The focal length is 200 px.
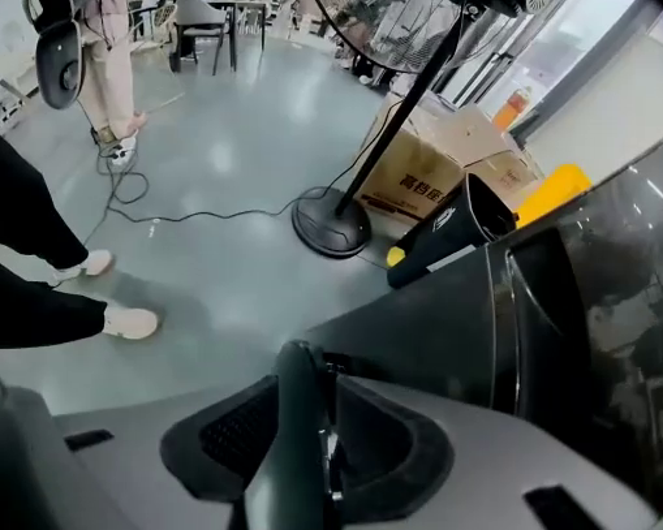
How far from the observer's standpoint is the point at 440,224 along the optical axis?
718mm

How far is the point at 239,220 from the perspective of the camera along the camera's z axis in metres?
0.807

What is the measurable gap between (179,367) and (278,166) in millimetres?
1063

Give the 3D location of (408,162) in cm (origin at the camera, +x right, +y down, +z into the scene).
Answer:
(34.5, -45.5, 81.4)

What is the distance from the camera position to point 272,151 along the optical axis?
40.96 inches

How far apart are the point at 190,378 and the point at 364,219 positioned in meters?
1.025

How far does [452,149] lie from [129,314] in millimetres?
1477

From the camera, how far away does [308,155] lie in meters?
1.121

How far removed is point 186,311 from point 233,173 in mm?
711

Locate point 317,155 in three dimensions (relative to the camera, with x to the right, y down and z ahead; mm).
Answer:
(-76, -680, 1147)

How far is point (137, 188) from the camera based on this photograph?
2.196 ft

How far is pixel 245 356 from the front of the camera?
2.020 ft

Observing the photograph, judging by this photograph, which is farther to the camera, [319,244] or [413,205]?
[413,205]

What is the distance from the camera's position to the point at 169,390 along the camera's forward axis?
462 mm

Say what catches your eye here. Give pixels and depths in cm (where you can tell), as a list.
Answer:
- cardboard box [434,179]: 86.2 cm
- door [301,432]

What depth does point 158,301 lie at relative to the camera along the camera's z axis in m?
0.561

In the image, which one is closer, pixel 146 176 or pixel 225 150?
pixel 146 176
